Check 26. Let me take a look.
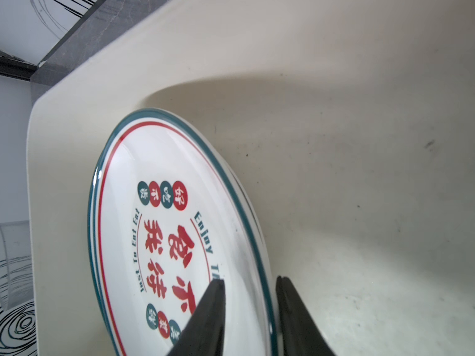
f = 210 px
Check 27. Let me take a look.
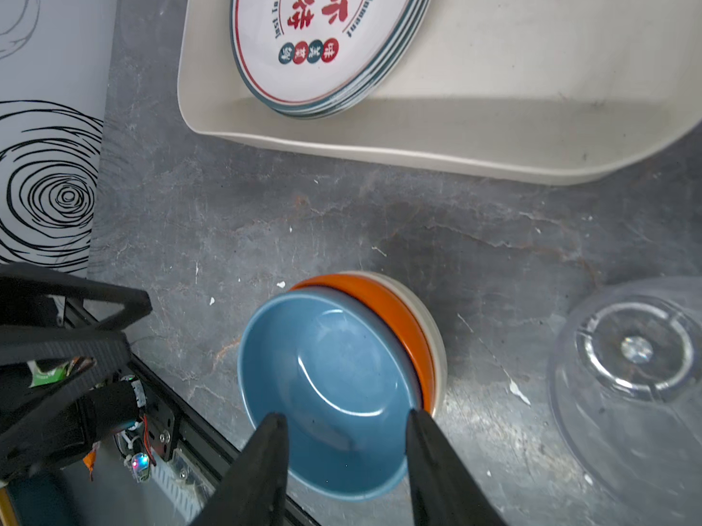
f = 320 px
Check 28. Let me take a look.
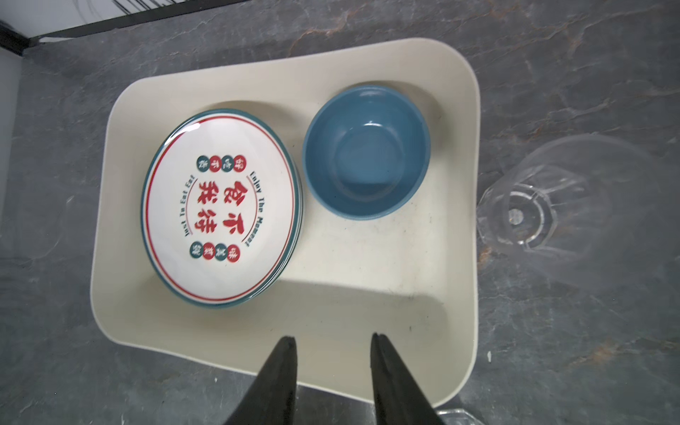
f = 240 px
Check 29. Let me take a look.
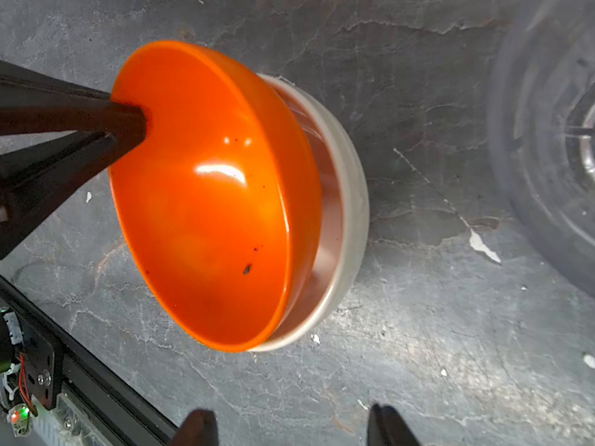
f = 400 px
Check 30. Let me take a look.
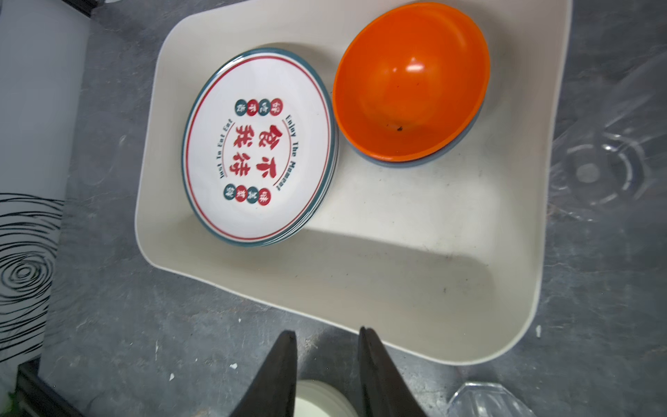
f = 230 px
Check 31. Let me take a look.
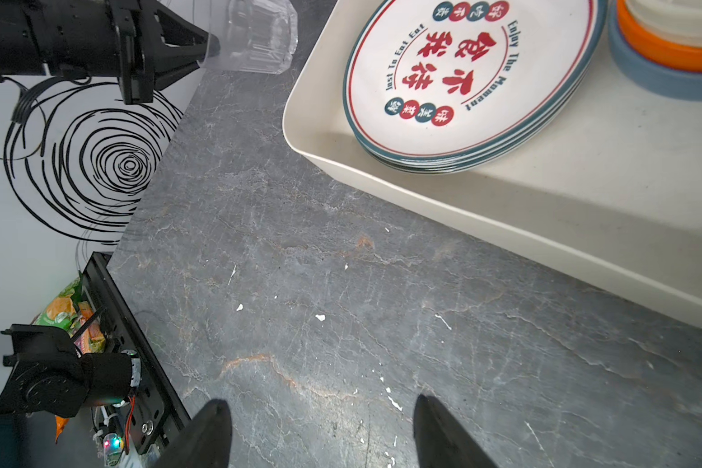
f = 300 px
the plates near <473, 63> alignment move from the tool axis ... 134mm to the right / 96mm up.
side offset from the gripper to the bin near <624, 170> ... 207mm to the right.
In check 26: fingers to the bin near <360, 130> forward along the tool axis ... 40mm.
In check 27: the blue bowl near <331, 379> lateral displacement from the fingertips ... 6mm to the left.
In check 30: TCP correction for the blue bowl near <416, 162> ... 72mm to the right / 34mm up.
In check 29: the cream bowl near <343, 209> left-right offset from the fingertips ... 21mm to the right.
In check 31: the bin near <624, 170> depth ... 203mm.
